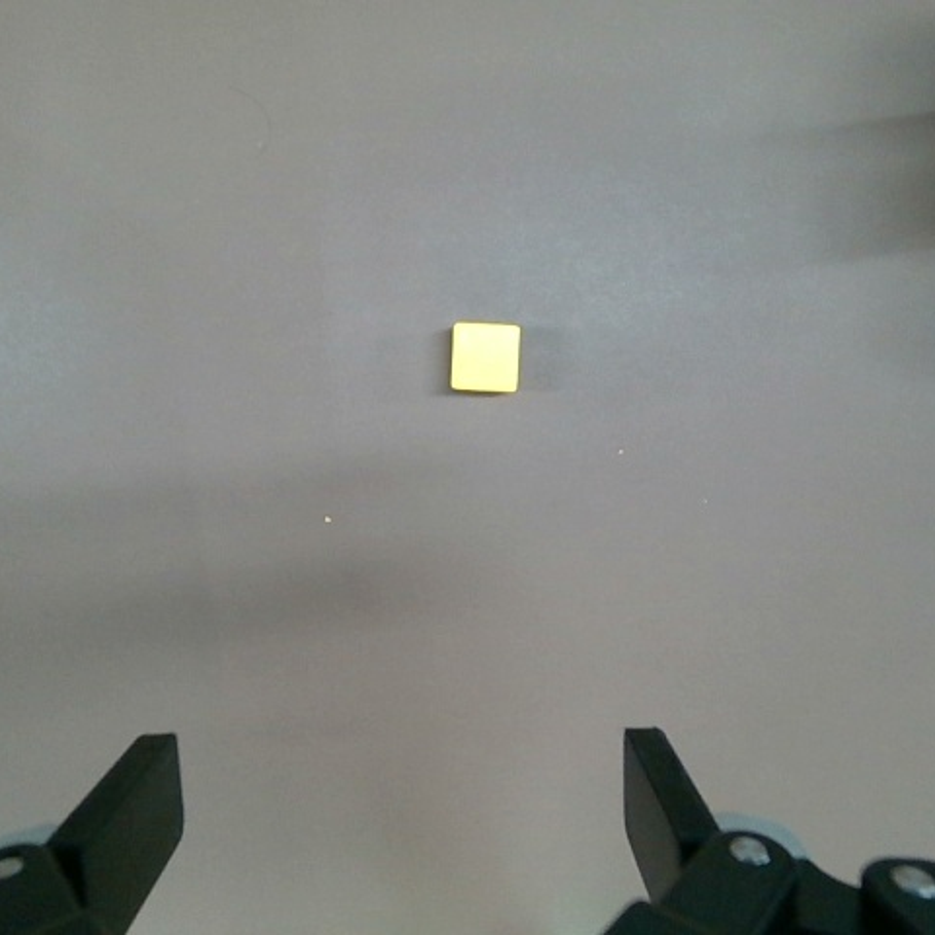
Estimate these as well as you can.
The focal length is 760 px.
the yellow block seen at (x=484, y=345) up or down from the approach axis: up
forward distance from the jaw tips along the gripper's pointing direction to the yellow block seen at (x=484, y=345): 409 millimetres
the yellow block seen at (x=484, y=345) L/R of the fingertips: right
